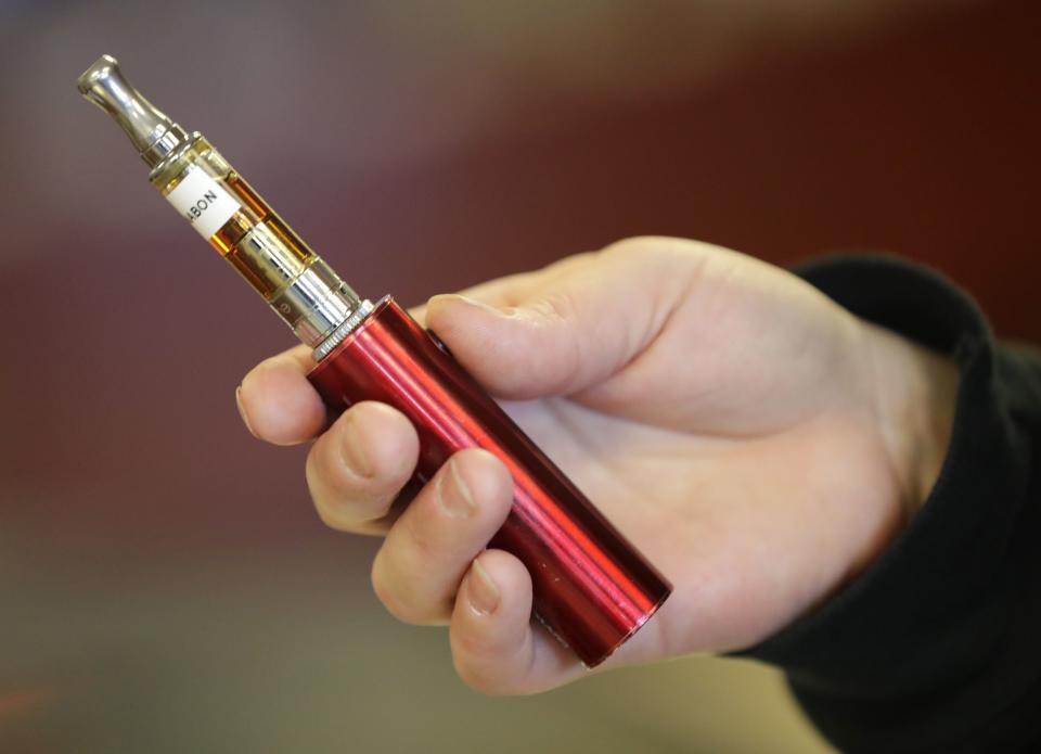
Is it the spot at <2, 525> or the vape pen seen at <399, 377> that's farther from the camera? spot at <2, 525>
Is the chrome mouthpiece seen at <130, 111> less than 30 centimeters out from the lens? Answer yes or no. yes
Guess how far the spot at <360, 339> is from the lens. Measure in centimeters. 25.2
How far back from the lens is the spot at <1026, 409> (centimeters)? 35.3
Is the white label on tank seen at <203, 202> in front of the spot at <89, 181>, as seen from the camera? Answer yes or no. yes
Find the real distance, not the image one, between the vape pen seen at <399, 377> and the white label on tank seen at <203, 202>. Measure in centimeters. 4.9
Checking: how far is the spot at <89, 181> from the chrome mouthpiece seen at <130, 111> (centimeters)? 11.3
